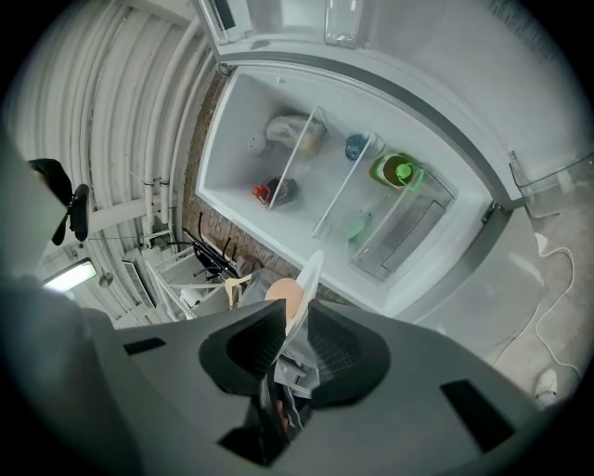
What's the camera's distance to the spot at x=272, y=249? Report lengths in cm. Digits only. 42.2
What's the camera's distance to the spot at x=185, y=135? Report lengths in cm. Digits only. 100.2
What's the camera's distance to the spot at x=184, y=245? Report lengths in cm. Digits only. 171.2
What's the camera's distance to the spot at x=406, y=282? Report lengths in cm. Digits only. 33.7
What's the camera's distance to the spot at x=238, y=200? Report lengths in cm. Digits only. 50.1
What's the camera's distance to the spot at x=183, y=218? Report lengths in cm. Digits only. 157.1
